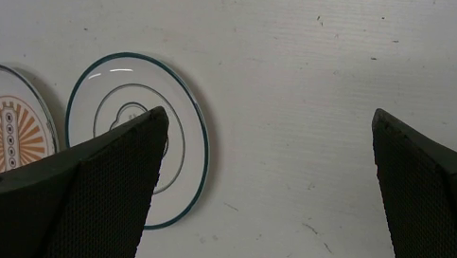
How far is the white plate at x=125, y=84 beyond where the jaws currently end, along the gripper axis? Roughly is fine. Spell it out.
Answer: Sixteen centimetres.
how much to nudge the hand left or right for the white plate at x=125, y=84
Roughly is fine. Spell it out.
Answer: Left sixteen centimetres.
